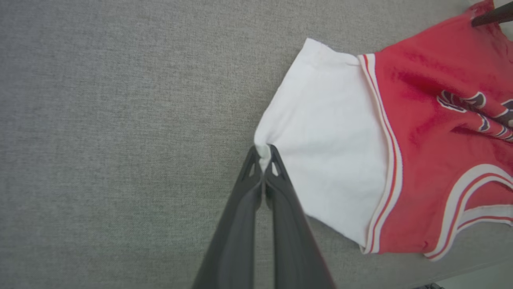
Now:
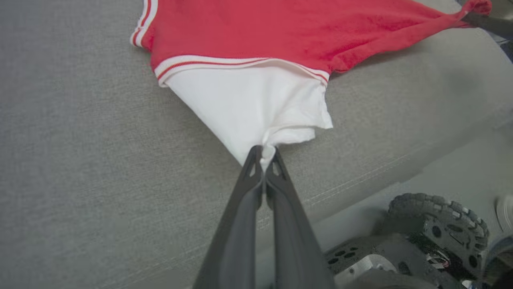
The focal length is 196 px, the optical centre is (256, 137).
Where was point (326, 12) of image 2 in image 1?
[435, 67]
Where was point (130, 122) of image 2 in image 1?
[135, 154]
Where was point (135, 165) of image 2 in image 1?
[124, 216]
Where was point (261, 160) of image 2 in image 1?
on the gripper
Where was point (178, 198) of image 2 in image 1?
[164, 272]
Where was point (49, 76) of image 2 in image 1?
[52, 54]
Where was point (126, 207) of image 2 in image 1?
[98, 266]
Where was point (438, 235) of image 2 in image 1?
out of view
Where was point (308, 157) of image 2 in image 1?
[339, 261]
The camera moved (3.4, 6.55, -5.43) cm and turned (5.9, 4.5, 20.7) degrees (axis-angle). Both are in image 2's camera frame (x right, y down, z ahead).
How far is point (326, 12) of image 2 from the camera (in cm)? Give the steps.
Match in image 1: (435, 67)
Lens distortion: too large to triangulate
Depth: about 26.2 cm
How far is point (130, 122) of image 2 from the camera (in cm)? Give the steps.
Match in image 1: (135, 154)
Lens distortion: small
Without the rotation = (135, 154) rotated by (-5.9, -4.5, -20.7) degrees = (128, 224)
Disparity in y = 224 - 122 = 102 px
Pixels from centre = 224 - 137 = 87 px
Depth = (focal length * move down - pixels from centre * move ahead) / disparity = (196 * 6.55 - 87 * (-5.43)) / 102 = (1283.8 - (-472.41)) / 102 = 1756.21 / 102 = 17.2 cm
